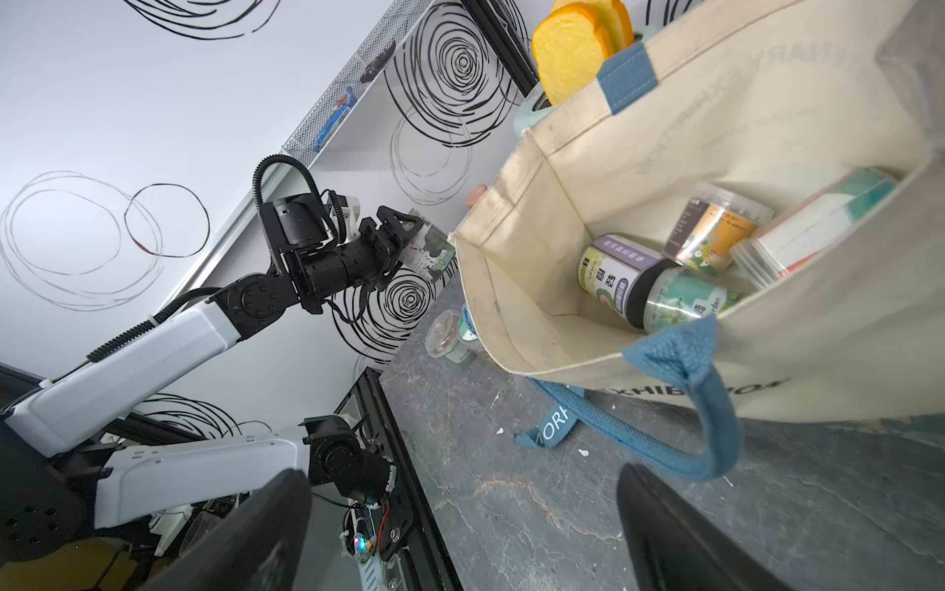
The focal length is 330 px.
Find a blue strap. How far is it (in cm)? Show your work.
Pixel: (625, 77)
Edge pixels: (613, 56), (639, 97)
Span in the image = √((639 - 613)² + (97 - 56)²) = 49 px
Real span ≈ 3.8 cm
Depth = focal length · real span / span in the image = 330 · 3.8 / 49 = 25.6 cm
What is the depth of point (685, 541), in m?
0.068
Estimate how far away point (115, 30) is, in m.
0.496
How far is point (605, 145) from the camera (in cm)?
29.8
